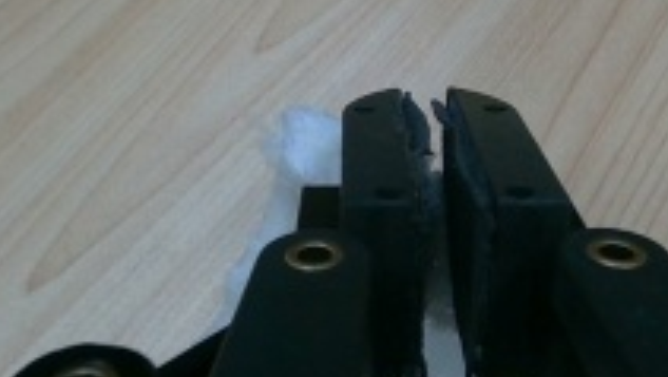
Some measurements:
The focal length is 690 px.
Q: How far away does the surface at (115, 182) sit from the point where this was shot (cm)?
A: 16.3
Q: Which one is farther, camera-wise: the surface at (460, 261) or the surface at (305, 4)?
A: surface at (305, 4)
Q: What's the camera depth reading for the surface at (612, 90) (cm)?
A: 15.5
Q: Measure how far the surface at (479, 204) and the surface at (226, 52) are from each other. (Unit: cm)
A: 11.0
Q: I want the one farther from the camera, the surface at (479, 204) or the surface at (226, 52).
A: surface at (226, 52)
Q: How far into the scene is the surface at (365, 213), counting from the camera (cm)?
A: 8.1
